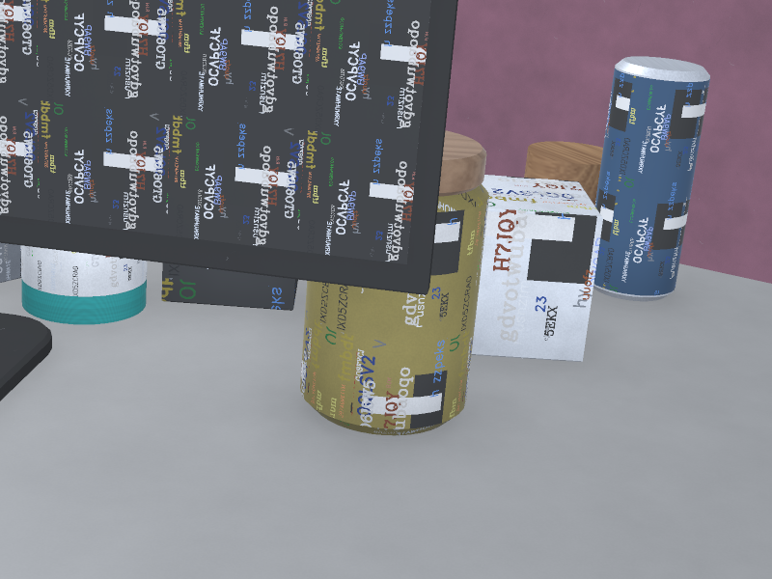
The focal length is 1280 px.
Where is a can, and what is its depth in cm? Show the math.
Location: (647, 175)
Endpoints: (624, 299), (664, 58)
Apparent span = √((664 - 624)² + (299 - 58)²) = 244 px
Real span ≈ 13.8 cm
Distance from the camera = focal length · real span / apparent span = 1280 · 13.8 / 244 = 72.4 cm
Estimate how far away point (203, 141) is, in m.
0.485
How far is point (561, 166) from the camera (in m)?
0.768
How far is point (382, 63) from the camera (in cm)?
46.6
